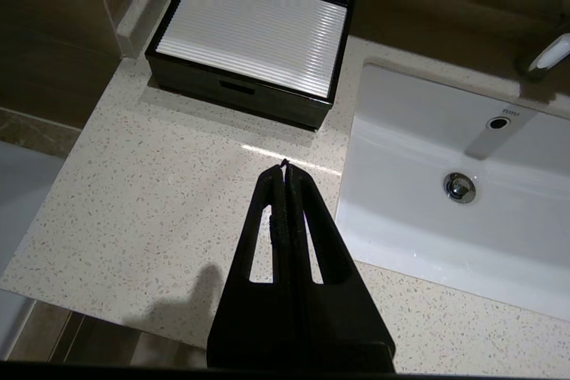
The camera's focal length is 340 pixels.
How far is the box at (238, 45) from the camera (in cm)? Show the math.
Real size ≈ 21.1 cm
Opposite edges: (157, 28), (340, 67)
Size in the image = √((340 − 157)² + (67 − 28)²) = 187 px
Depth = focal length × real size ÷ size in the image = 340 × 21.1 ÷ 187 = 38.4 cm
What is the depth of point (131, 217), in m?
0.372
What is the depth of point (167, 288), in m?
0.348
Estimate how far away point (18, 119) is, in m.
0.691
